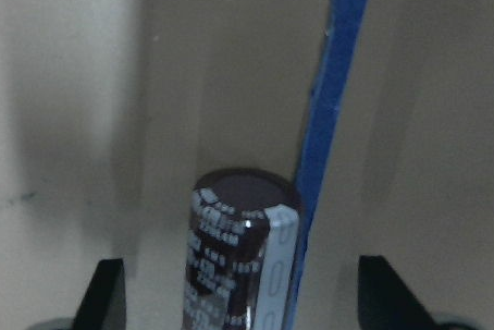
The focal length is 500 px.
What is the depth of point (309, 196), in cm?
15.4
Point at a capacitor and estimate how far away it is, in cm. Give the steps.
Location: (244, 211)
Edges: (187, 261), (291, 268)
Span in pixels = √((291 - 187)² + (268 - 261)²) = 104 px
True span ≈ 2.8 cm
Depth = focal length × true span / span in pixels = 500 × 2.8 / 104 = 13.5 cm
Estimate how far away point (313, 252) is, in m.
0.161
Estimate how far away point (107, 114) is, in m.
0.146
